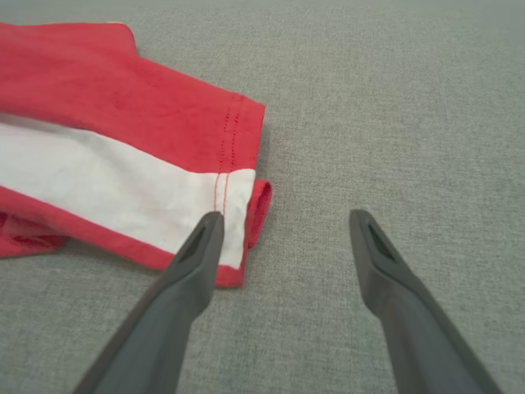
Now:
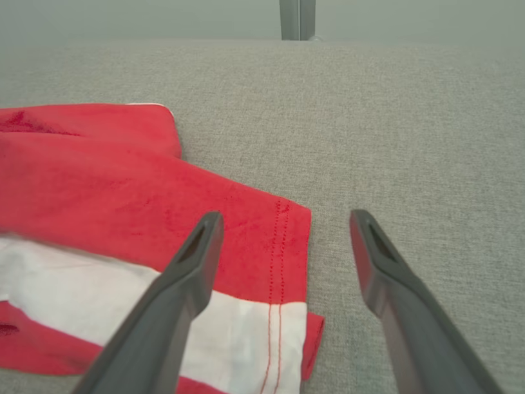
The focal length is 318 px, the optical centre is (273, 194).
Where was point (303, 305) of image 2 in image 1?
[251, 172]
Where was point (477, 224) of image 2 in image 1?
[428, 127]
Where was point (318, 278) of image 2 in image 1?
[271, 169]
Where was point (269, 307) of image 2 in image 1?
[217, 175]
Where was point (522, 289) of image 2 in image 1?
[468, 176]
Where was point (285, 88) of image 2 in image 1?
[251, 23]
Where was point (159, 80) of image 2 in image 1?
[125, 17]
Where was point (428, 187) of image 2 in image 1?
[384, 98]
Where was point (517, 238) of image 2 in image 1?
[466, 138]
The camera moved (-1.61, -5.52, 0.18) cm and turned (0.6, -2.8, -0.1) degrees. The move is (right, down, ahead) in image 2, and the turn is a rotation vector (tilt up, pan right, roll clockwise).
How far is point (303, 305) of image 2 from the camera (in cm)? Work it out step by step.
Match in image 1: (251, 172)
Lens distortion: small
With the camera's turn undone = (251, 172) rotated by (-0.6, 2.8, 0.1) degrees = (267, 175)
Disparity in y = 175 - 305 = -130 px
Pixels from centre = 175 - 194 = -19 px
Depth = (focal length * move down - pixels from centre * move ahead) / disparity = (318 * (-5.52) - (-19) * 0.18) / (-130) = (-1755.36 - (-3.42)) / (-130) = -1751.94 / (-130) = 13.5 cm
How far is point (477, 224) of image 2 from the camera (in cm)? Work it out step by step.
Match in image 1: (428, 127)
Lens distortion: small
With the camera's turn undone = (428, 127) rotated by (-0.6, 2.8, 0.1) degrees = (447, 129)
Disparity in y = 129 - 224 = -95 px
Pixels from centre = 129 - 194 = -65 px
Depth = (focal length * move down - pixels from centre * move ahead) / disparity = (318 * (-5.52) - (-65) * 0.18) / (-95) = (-1755.36 - (-11.7)) / (-95) = -1743.66 / (-95) = 18.4 cm
